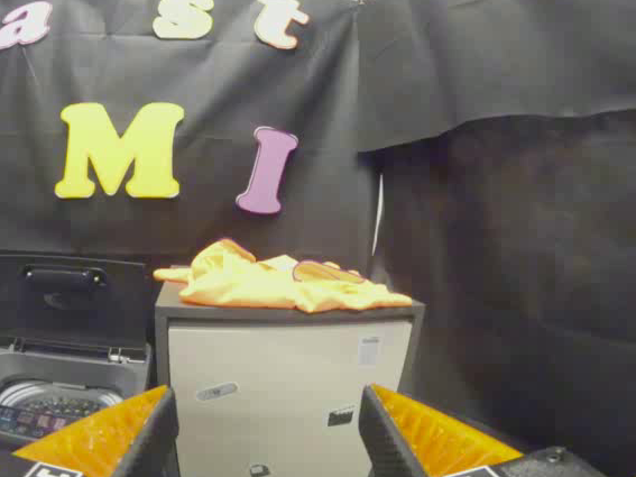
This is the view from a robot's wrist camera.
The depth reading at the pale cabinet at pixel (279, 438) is 470 millimetres.
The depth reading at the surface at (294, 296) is 464 millimetres.
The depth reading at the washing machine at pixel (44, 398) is 488 millimetres.
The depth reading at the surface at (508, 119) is 699 millimetres.
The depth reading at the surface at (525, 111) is 614 millimetres.
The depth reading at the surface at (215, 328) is 424 millimetres.
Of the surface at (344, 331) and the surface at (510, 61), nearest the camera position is the surface at (344, 331).
